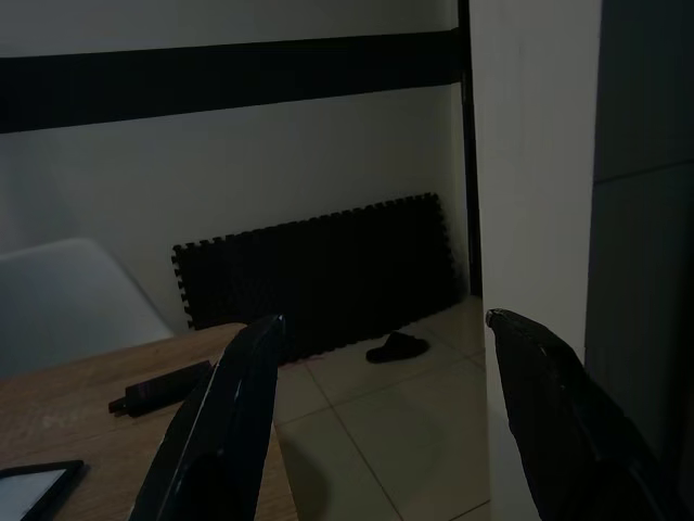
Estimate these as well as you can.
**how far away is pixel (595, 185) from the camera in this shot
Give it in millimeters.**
approximately 387 millimeters

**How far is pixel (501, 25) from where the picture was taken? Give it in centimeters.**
approximately 43.7 centimeters

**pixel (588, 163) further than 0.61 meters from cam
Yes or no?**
no

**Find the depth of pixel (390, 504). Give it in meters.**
approximately 1.216 meters

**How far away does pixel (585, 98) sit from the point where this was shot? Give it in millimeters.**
approximately 375 millimeters

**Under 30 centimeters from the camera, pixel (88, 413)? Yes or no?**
no

